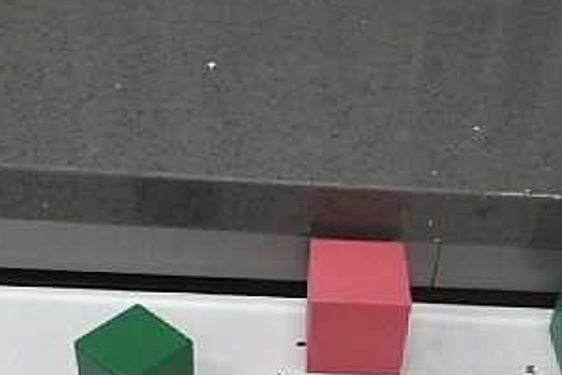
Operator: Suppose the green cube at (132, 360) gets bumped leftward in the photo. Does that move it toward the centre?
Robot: No.
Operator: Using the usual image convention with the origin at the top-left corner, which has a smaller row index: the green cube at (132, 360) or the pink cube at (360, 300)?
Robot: The pink cube.
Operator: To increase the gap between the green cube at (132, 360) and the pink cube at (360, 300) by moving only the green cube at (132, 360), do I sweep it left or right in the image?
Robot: Left.
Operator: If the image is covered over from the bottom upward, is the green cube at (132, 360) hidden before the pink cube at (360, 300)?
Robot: Yes.
